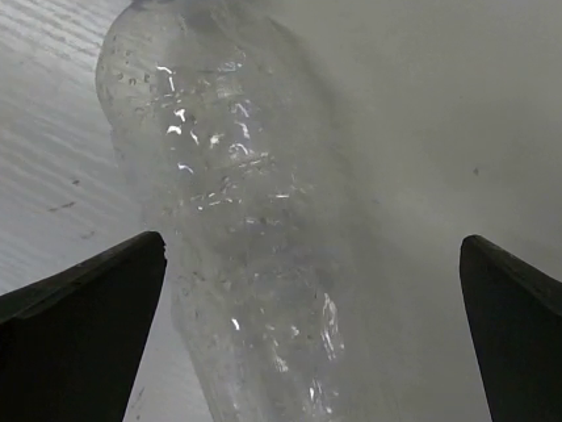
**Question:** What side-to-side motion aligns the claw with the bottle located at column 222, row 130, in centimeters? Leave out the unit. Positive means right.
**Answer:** -3.0

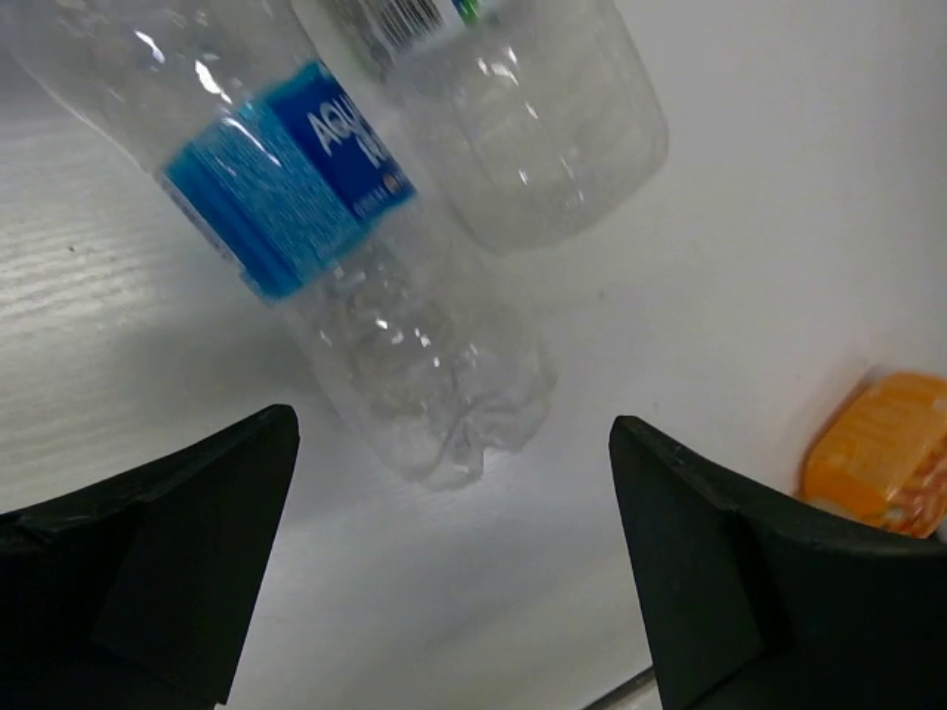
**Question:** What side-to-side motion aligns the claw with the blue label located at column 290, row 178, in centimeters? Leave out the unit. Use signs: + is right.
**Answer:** -4.0

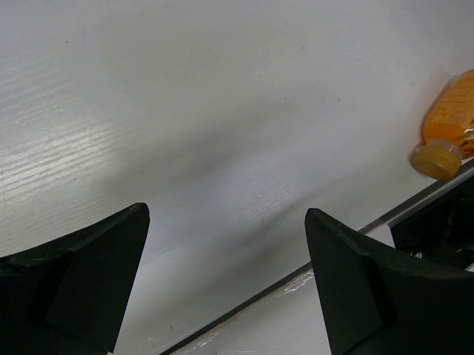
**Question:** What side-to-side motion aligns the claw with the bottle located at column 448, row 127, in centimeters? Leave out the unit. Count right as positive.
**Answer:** +22.2

